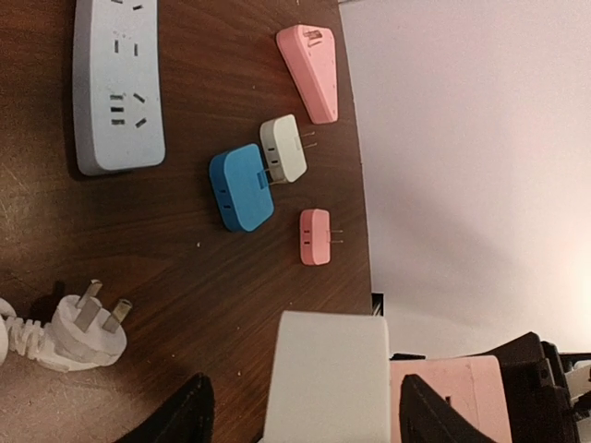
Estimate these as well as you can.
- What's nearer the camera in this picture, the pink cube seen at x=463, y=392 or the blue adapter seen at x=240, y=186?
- The pink cube.
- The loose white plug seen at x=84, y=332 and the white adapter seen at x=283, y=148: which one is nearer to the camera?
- The loose white plug.
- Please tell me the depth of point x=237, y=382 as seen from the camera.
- About 241 mm.
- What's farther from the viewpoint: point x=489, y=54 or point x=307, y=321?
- Point x=489, y=54.
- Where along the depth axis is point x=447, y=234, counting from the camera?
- About 611 mm.
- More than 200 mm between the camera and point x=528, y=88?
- Yes.
